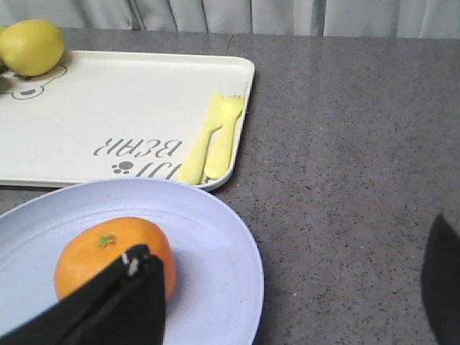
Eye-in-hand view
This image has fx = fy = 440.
Along the tool axis, the orange at pixel column 99, row 246 sits beyond the tool tip by 13.8 centimeters.
According to the wrist camera, the plate at pixel column 215, row 302 sits relative to the claw's center line at 13.4 centimeters down.
Relative to the gripper, the orange at pixel column 99, row 246 is on the left.
Horizontally, the plate at pixel column 215, row 302 is offset from the gripper to the left.
Compared with the jaws, the tray at pixel column 108, row 114 is off to the left.
